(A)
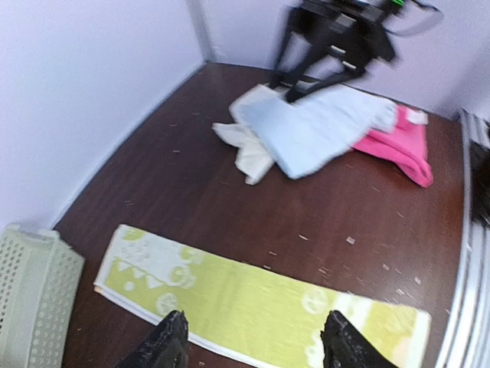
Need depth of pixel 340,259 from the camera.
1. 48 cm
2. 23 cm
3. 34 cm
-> 3.
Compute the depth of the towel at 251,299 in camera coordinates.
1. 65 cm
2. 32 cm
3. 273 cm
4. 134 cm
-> 2.
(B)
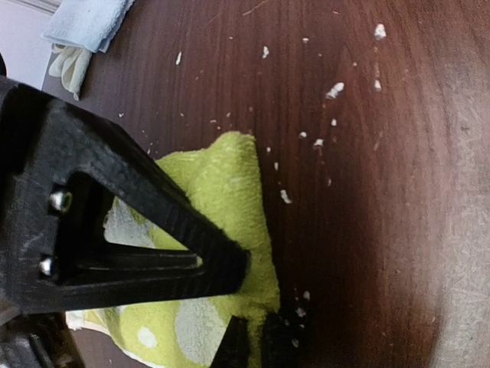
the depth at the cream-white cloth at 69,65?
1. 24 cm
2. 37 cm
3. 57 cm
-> 1.
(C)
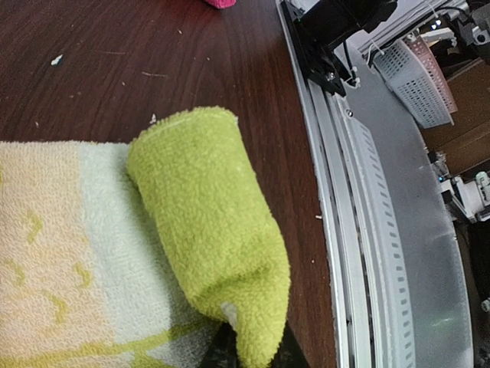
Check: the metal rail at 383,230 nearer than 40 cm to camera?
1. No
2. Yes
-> 2.
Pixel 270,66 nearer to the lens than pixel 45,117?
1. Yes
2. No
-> 2.
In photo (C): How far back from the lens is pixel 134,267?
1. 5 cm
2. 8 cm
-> 2.
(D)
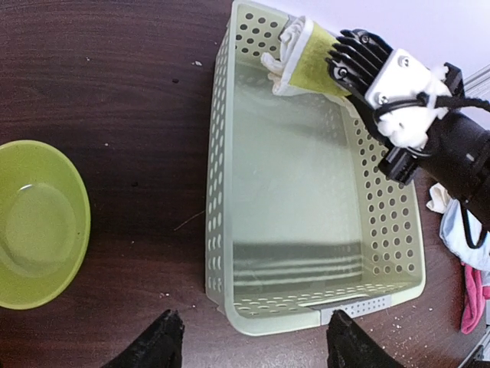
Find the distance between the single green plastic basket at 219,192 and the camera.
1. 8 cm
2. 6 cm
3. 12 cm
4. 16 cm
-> 4.
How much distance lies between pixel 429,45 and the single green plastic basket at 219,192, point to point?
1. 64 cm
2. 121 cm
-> 1.
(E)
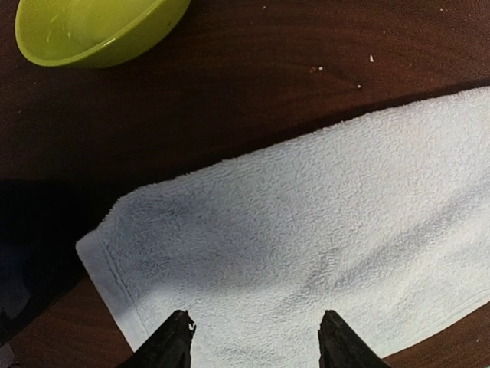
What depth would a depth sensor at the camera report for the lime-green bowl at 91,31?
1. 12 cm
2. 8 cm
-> 1.
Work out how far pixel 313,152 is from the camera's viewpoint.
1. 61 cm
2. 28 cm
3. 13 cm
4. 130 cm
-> 3.
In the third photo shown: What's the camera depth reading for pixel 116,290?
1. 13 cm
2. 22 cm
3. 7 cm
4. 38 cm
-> 3.
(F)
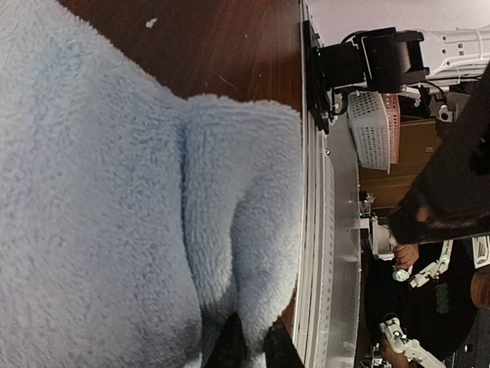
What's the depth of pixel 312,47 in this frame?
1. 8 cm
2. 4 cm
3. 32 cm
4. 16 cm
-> 3.
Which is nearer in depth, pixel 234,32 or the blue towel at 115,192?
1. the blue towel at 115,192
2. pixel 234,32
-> 1.
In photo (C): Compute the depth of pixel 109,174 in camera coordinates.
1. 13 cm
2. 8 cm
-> 2.
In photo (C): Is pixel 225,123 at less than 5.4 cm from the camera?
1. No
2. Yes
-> 1.
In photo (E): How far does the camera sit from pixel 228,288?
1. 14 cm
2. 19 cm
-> 1.
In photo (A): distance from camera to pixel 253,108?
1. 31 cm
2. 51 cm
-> 2.
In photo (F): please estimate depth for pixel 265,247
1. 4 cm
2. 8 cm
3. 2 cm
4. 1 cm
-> 2.
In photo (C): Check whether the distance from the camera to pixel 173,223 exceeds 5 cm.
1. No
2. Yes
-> 2.
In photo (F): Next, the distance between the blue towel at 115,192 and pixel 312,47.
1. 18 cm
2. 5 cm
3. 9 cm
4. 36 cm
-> 4.
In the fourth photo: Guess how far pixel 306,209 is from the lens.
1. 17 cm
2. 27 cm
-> 2.
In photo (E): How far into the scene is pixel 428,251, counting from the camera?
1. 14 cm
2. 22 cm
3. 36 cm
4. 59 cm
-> 1.
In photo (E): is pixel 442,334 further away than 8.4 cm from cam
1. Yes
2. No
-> 1.
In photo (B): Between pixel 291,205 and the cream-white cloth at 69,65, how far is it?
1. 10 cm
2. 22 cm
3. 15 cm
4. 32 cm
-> 4.
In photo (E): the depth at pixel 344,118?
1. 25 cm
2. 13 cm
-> 2.
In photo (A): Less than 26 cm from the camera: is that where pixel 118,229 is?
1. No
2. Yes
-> 1.
